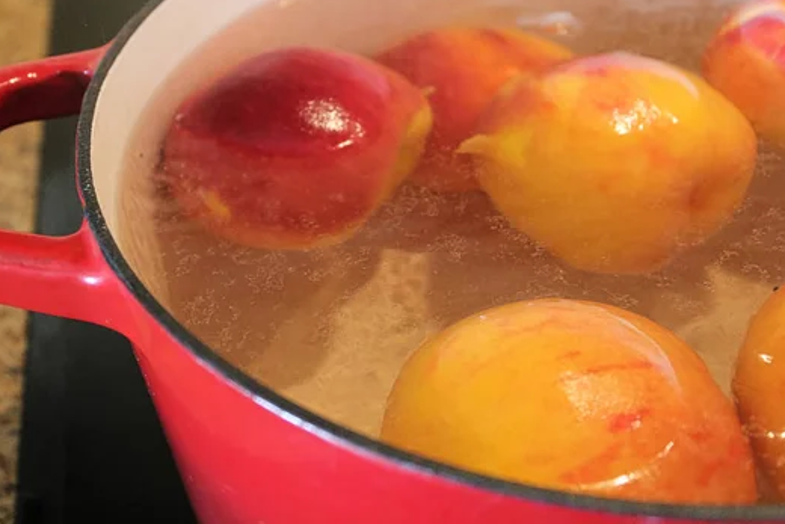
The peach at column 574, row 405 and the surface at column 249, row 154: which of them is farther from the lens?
surface at column 249, row 154
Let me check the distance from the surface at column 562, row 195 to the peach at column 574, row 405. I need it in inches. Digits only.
3.4
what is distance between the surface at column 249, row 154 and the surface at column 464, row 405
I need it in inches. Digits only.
4.4
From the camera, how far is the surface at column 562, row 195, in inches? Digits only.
15.8
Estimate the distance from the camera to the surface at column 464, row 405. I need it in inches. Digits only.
13.2
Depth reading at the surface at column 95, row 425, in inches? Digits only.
18.1
